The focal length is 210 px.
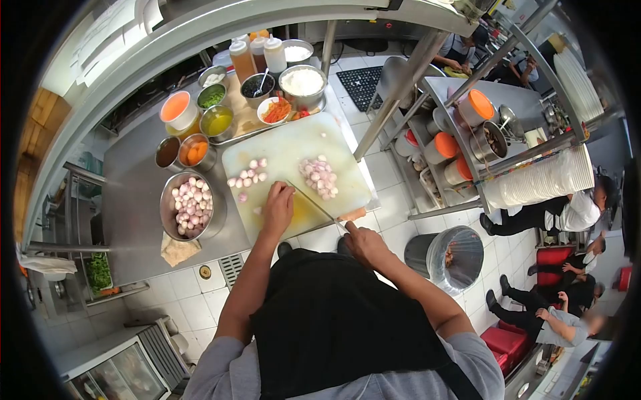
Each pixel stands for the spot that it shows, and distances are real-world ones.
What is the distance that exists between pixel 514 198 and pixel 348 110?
1390 mm

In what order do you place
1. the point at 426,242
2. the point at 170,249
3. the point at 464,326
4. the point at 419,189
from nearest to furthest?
the point at 464,326 → the point at 170,249 → the point at 426,242 → the point at 419,189

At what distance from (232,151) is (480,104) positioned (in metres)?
0.94

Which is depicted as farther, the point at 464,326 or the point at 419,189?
the point at 419,189

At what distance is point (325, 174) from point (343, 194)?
0.08 metres

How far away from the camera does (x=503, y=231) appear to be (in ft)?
4.65

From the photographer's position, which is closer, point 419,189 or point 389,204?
point 419,189

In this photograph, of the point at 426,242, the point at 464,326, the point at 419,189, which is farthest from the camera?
the point at 419,189

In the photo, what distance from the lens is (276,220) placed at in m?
0.50

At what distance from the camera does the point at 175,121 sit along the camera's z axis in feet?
1.51

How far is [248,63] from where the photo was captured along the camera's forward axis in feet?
1.69

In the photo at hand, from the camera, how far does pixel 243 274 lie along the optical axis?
1.376 feet

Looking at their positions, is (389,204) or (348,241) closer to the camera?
(348,241)

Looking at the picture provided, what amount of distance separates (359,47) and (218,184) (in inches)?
71.11

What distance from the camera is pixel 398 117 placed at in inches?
44.35

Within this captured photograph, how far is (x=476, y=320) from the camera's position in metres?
1.40

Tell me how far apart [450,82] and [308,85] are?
724mm

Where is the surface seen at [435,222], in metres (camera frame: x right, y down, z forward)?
(0.872, 0.091, 1.448)

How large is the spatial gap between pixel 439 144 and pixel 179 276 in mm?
1928

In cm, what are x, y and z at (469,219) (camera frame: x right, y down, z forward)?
(128.6, 7.4, 148.2)

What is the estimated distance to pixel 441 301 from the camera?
0.37 m

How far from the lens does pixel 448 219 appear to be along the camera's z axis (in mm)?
1482

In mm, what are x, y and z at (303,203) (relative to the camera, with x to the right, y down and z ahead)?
(-60, -22, 578)
